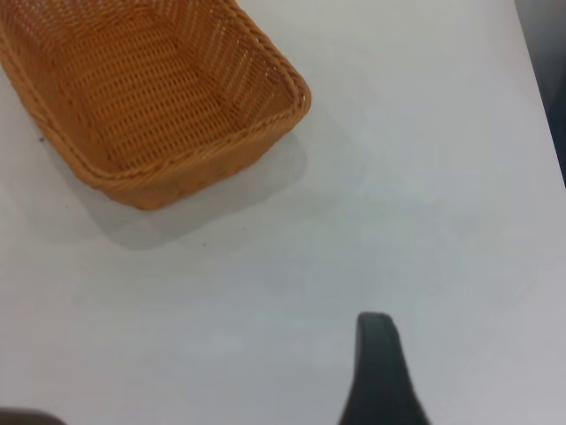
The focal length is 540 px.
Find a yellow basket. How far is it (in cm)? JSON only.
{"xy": [150, 98], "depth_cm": 54.1}
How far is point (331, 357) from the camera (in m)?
0.43
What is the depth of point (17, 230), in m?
0.47
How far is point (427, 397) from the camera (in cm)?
42.5
